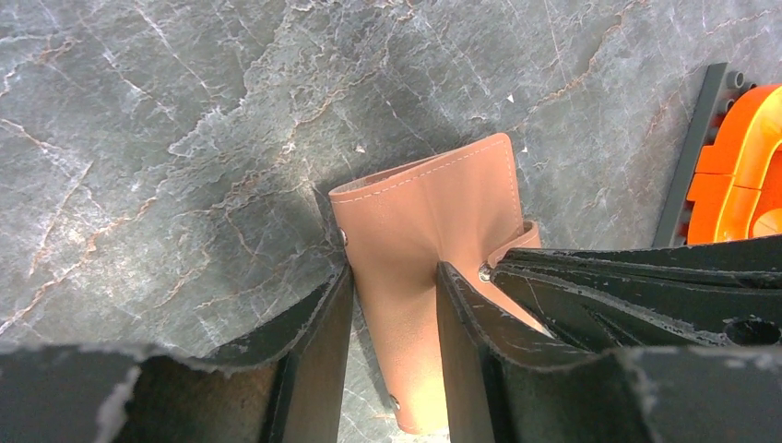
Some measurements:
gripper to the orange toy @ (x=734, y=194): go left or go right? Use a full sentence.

For alignment with the orange toy @ (x=734, y=194), the direction of travel is right.

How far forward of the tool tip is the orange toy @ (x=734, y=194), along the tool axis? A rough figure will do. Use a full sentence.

To be level with the orange toy @ (x=734, y=194), the gripper must still advance 6 centimetres.

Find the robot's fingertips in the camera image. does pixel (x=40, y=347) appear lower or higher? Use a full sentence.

In the camera image, pixel (x=40, y=347) appears lower than the robot's fingertips.

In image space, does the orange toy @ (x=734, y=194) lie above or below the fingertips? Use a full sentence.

The orange toy @ (x=734, y=194) appears above the fingertips in the picture.

